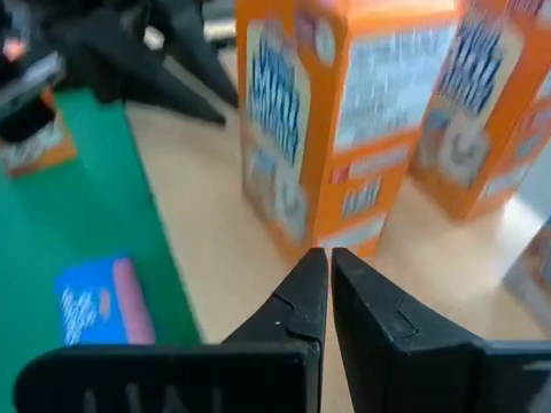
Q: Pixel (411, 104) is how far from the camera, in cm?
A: 11.4 cm
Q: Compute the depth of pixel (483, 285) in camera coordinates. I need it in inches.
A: 6.9 in
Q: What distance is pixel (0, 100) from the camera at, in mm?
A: 186 mm
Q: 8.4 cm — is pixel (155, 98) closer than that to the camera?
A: no
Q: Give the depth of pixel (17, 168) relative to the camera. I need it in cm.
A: 42.1 cm
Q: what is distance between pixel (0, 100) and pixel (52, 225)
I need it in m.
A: 0.227 m
